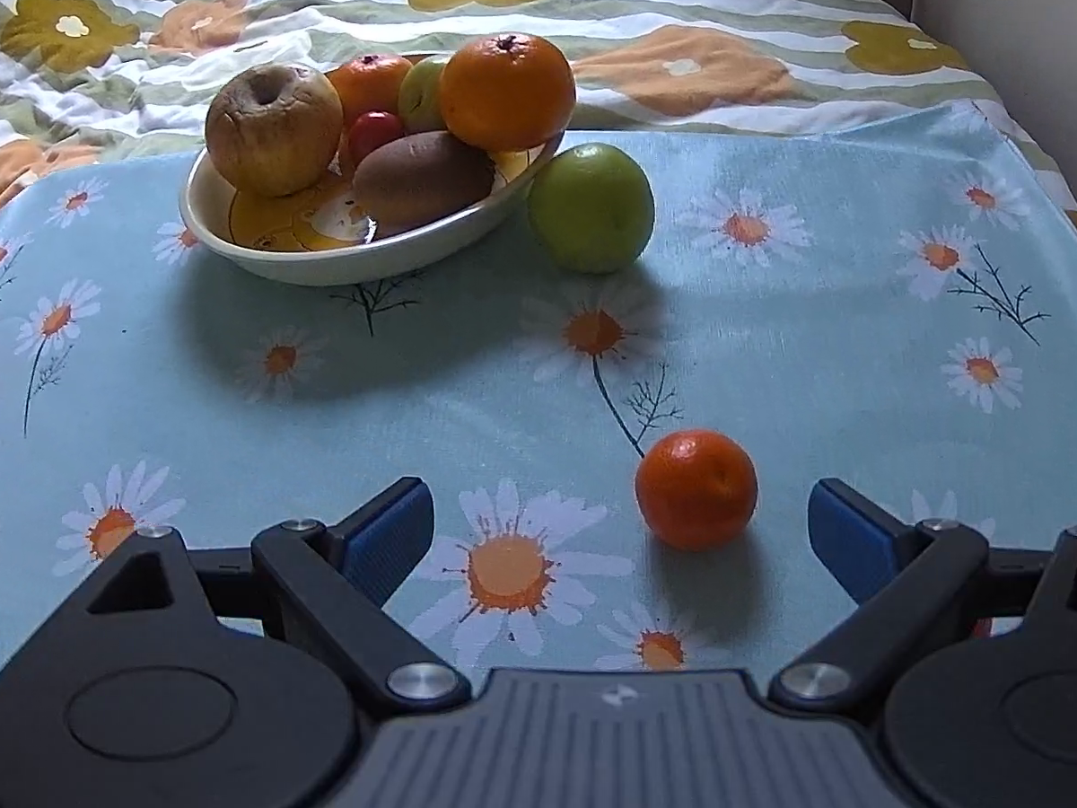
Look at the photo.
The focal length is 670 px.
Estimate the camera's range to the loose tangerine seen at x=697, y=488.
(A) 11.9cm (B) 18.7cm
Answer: B
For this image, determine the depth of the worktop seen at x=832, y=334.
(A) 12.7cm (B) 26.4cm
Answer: B
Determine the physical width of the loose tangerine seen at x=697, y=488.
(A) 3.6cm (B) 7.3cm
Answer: A
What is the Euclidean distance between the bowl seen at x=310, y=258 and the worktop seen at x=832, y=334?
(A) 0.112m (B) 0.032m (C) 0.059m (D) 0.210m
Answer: D
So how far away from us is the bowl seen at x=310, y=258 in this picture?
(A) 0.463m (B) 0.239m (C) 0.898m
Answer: B
